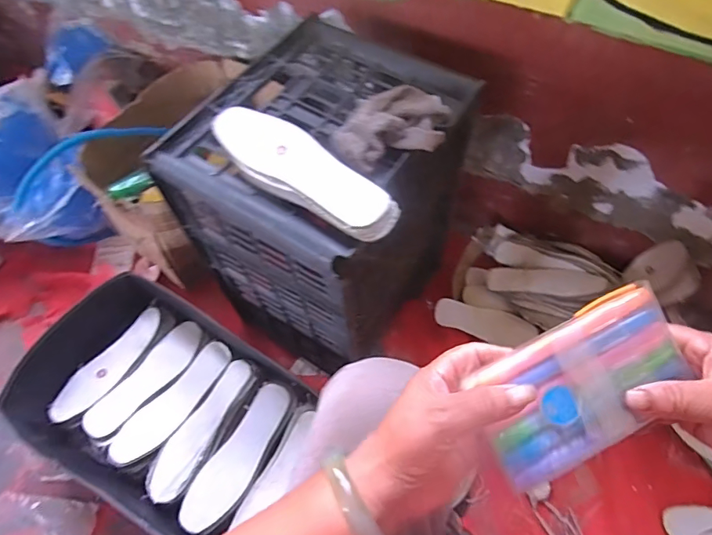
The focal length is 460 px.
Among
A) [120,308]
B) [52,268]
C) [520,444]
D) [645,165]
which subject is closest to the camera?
[520,444]

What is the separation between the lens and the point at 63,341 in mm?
778

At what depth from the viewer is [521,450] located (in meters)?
0.290

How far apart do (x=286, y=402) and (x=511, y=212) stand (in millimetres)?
576

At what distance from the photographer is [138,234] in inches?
33.96

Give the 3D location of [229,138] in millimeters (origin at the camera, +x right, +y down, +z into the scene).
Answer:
(-138, -142, 512)

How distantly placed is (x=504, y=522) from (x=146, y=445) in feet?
1.924

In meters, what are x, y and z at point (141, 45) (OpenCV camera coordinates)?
(-0.490, -0.509, 1.078)

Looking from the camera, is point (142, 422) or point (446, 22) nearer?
point (446, 22)

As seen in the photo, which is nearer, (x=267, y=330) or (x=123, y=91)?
(x=267, y=330)

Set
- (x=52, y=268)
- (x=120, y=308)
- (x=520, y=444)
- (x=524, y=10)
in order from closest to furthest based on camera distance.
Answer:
(x=520, y=444) → (x=524, y=10) → (x=120, y=308) → (x=52, y=268)

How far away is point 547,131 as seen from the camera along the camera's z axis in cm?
74.1

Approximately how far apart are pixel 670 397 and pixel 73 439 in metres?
0.829

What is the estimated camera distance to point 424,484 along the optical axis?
27.8 centimetres

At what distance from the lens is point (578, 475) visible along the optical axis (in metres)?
0.759

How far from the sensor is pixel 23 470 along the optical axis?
0.816 metres

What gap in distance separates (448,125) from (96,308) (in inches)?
25.92

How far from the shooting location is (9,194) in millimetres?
878

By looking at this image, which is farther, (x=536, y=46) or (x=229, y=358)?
(x=229, y=358)

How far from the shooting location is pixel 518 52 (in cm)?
65.5

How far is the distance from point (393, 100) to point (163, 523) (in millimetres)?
632

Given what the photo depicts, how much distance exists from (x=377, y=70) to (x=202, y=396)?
0.570 metres

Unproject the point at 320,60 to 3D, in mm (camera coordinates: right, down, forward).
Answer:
(-47, -285, 631)
